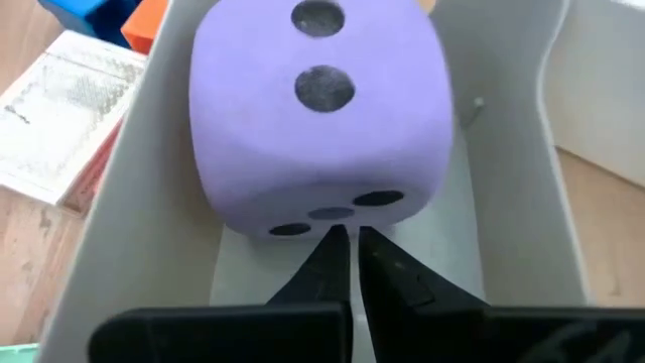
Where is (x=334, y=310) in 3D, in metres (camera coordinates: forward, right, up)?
(0.035, 0.001, -0.014)

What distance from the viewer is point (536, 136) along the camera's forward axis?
118 mm

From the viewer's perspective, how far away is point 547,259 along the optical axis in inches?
4.23

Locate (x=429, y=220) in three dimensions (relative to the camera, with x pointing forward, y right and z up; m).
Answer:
(0.156, 0.051, -0.018)

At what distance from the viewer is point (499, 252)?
138mm

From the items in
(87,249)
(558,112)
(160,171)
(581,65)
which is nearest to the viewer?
(87,249)

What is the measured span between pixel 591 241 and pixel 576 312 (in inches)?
6.16

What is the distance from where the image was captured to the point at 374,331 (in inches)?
3.23

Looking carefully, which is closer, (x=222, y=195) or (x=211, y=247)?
(x=222, y=195)

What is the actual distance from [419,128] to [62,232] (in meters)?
0.168

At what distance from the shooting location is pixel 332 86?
3.18 inches

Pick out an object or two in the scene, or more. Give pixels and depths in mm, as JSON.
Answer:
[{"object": "translucent grey tray", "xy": [514, 217], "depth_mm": 128}]

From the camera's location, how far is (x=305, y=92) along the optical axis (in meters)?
0.080

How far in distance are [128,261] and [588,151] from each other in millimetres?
211

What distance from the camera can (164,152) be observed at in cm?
10.2

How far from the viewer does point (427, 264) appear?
14.8cm

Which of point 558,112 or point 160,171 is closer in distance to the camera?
point 160,171

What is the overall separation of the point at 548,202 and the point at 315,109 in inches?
3.40
